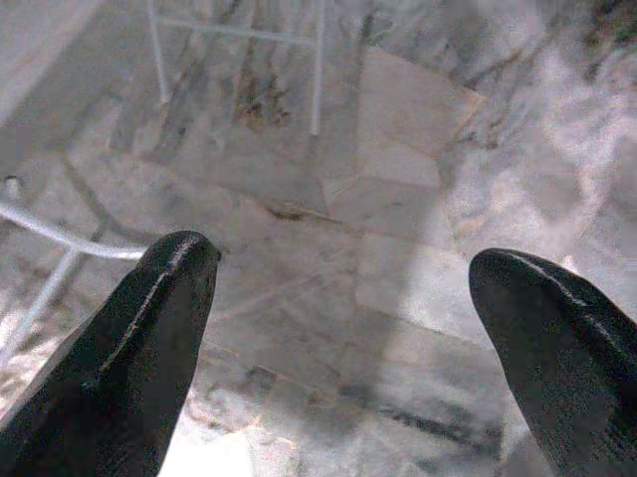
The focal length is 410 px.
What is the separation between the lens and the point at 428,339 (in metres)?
0.705

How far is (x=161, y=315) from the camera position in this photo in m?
0.068

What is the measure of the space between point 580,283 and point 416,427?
0.658 m

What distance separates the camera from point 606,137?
0.817 metres

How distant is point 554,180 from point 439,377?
450 mm

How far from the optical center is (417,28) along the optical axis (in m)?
1.006

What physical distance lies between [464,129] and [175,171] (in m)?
0.638

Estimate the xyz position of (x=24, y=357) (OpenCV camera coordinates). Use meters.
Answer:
(-0.560, 0.224, 0.758)

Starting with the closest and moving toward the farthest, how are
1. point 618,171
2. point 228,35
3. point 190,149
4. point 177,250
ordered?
point 177,250
point 618,171
point 190,149
point 228,35

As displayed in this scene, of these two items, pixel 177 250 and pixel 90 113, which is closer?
pixel 177 250

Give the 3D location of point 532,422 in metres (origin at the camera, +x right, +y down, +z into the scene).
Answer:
(0.041, 0.036, 0.079)

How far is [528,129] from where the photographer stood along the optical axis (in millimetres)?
844

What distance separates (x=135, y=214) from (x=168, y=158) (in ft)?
0.494

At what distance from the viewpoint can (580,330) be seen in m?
0.066

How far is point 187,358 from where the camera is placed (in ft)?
0.272

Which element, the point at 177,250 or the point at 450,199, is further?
the point at 450,199

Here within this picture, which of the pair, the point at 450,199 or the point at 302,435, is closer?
the point at 302,435

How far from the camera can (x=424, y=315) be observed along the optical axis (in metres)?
0.724

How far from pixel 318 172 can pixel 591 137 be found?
0.562 meters

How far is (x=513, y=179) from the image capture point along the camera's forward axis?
807mm

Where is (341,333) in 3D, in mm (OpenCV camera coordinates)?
(34, 171, 725)

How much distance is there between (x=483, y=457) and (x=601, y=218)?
48.5cm

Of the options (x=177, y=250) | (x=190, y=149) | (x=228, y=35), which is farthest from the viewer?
(x=228, y=35)
